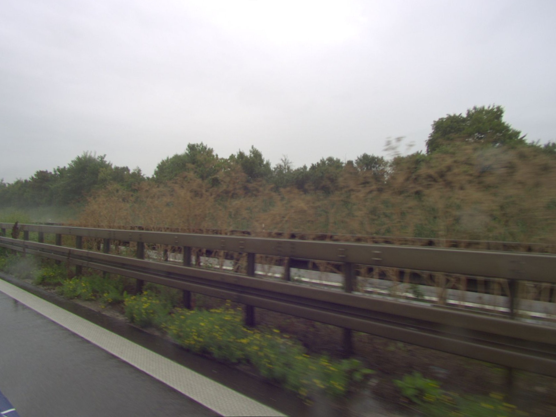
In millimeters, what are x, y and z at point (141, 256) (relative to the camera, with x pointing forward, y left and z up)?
(10585, 4280, -1457)

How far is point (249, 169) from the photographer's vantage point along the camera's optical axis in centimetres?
4156

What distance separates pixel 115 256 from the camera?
11.0 meters

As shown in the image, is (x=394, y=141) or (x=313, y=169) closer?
(x=394, y=141)

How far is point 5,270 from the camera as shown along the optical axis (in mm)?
9368

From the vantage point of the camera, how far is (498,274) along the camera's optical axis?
8.72 feet

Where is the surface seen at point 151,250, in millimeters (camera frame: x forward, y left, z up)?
(9217, 3446, -1108)

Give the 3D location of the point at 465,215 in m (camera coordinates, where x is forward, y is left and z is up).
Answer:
(3.97, -2.06, -0.08)

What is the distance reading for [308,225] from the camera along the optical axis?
5.37 m

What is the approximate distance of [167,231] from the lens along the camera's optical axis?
8952 mm

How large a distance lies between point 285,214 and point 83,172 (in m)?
79.4

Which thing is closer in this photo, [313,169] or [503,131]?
[503,131]

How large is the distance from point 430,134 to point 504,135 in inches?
211

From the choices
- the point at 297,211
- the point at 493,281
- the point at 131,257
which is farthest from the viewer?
the point at 131,257

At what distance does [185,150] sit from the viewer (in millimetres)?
50479

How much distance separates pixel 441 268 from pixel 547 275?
2.11 feet

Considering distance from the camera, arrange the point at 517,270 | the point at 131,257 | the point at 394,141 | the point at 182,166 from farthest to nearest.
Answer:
the point at 182,166 → the point at 131,257 → the point at 394,141 → the point at 517,270

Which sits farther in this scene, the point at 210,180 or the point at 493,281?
the point at 210,180

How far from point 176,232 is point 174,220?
400 millimetres

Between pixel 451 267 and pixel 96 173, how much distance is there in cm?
7802

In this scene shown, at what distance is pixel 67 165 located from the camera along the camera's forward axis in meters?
72.5

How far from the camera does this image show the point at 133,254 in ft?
35.1

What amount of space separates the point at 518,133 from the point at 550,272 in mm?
32395
